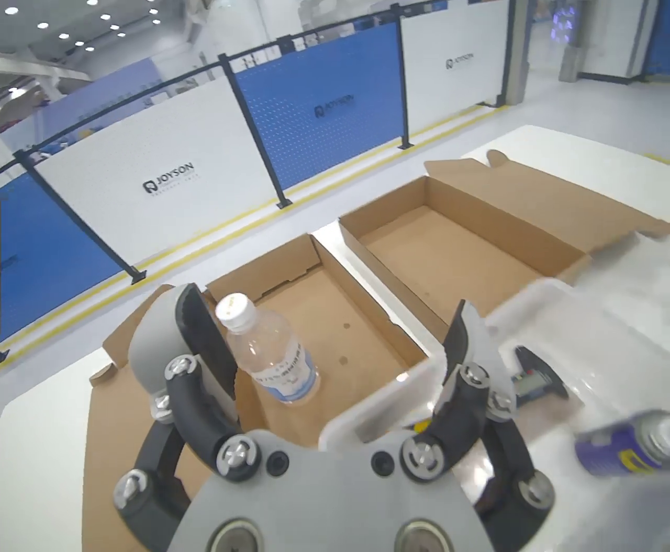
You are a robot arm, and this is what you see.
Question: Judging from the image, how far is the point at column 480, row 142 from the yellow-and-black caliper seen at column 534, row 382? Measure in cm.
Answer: 284.7 centimeters

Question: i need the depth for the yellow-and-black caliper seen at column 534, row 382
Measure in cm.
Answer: 26.8 centimeters

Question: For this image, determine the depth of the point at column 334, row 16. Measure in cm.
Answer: 225.4 centimeters

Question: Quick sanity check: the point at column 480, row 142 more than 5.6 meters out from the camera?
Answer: no

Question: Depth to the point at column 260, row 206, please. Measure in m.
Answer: 2.437 meters

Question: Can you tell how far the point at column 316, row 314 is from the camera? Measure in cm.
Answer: 41.8 centimeters

